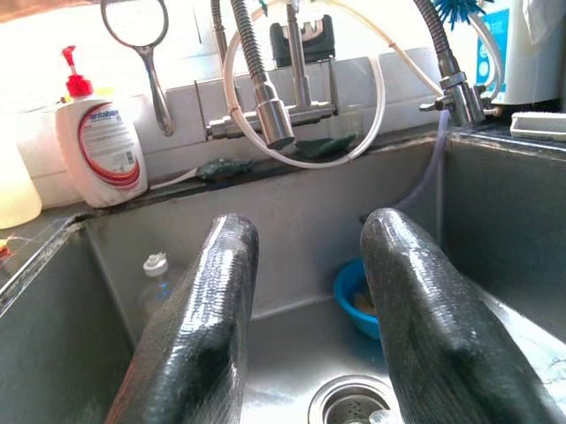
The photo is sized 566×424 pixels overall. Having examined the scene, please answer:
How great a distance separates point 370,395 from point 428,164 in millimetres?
334

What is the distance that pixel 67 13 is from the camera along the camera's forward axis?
18.41 inches

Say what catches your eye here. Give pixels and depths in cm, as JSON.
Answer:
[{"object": "soap dispenser", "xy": [100, 150], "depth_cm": 42.7}]

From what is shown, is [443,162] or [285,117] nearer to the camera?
[285,117]

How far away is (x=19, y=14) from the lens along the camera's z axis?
426 millimetres

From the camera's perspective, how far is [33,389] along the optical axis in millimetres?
271

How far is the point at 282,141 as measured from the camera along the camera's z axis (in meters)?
0.27

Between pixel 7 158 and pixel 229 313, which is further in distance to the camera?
pixel 7 158

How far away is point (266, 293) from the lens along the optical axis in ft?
1.72

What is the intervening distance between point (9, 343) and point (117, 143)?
25.6 cm

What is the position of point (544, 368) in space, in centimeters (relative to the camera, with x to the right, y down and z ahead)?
(28.8, 17.9, 38.3)

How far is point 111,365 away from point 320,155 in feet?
1.22

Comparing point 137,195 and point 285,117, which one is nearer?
point 285,117

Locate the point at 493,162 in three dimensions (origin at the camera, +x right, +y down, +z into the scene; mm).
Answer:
(263, -57, 437)

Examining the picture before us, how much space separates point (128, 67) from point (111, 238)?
0.785 feet

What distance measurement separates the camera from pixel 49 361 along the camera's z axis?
0.30 metres

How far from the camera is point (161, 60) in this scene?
1.574ft

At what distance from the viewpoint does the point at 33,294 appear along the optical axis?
30.0 centimetres
